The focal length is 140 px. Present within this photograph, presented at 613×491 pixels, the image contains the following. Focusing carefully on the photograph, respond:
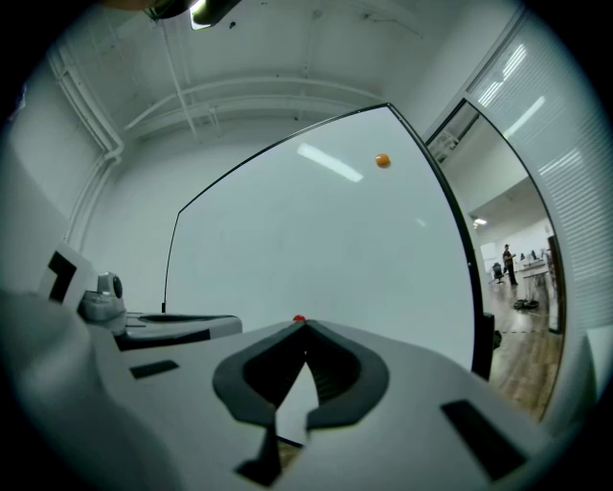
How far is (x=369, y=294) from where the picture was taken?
0.720ft

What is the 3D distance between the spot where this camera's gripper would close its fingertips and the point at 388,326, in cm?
17.5

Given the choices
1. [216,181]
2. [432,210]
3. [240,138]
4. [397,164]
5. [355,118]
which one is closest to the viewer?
[432,210]

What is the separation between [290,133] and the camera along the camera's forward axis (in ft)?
5.177

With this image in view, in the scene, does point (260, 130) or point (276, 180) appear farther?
point (260, 130)

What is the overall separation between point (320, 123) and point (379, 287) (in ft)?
1.628

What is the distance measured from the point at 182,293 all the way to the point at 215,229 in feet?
1.069

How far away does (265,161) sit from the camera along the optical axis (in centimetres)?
43.2

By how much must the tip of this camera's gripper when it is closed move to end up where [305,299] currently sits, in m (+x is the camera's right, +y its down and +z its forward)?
(0.001, 0.048, 0.157)

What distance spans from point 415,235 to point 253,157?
565mm

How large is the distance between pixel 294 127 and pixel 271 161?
71.67 inches

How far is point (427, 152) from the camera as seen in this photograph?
0.222 metres

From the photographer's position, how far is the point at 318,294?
0.836 ft

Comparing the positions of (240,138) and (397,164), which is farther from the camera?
(240,138)

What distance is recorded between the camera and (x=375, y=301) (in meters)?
0.212

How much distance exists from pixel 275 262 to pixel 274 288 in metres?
0.056

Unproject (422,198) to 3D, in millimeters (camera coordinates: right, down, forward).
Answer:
(208, -87, 215)

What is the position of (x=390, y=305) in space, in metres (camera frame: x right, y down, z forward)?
(0.129, 0.093, 0.201)

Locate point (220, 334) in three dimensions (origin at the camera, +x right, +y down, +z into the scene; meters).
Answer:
(-0.069, 0.070, 0.094)

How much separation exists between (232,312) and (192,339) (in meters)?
0.306

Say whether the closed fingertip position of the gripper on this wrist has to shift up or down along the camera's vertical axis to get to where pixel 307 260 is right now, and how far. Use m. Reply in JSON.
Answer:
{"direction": "up", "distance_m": 0.025}

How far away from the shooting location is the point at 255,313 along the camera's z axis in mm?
302

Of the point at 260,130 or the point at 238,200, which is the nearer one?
the point at 238,200

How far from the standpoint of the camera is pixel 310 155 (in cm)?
35.4

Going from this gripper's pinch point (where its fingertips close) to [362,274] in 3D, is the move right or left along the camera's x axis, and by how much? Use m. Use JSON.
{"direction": "right", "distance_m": 0.098}

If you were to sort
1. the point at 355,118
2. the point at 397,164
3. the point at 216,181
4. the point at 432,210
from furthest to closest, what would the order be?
1. the point at 216,181
2. the point at 355,118
3. the point at 397,164
4. the point at 432,210

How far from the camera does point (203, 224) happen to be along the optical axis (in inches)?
19.84
